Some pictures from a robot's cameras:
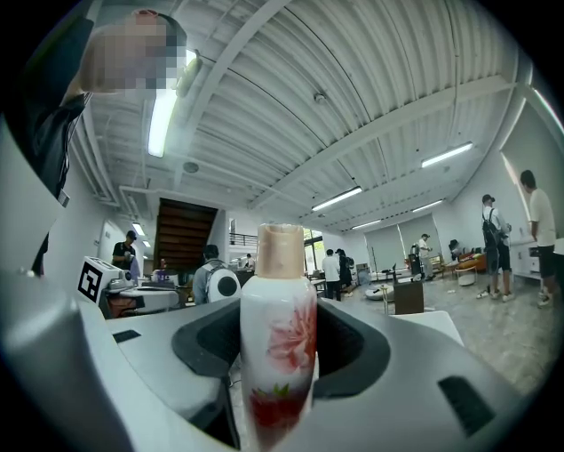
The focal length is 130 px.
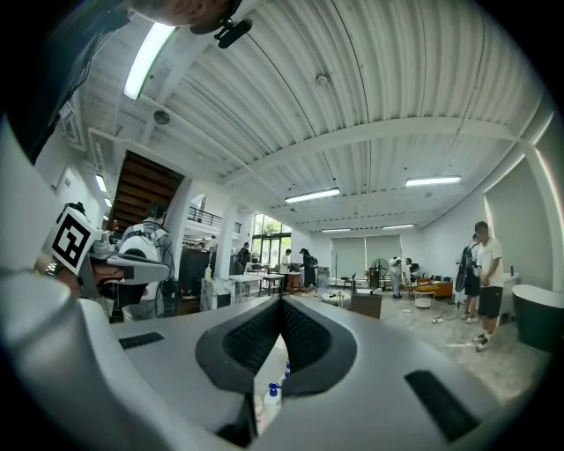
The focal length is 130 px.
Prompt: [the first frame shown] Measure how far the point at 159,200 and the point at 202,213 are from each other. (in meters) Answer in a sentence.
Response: As the crow flies, the point at 159,200 to the point at 202,213 is 0.99 metres.

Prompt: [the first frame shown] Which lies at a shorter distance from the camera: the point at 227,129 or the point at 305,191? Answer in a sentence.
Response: Measured from the camera, the closer of the point at 227,129 and the point at 305,191 is the point at 227,129.

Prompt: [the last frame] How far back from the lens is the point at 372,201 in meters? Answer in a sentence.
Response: The range from the camera to the point at 372,201 is 3.00 metres.

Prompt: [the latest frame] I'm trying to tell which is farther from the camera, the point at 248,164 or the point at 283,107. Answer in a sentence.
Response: As for the point at 248,164 and the point at 283,107, the farther away is the point at 248,164.

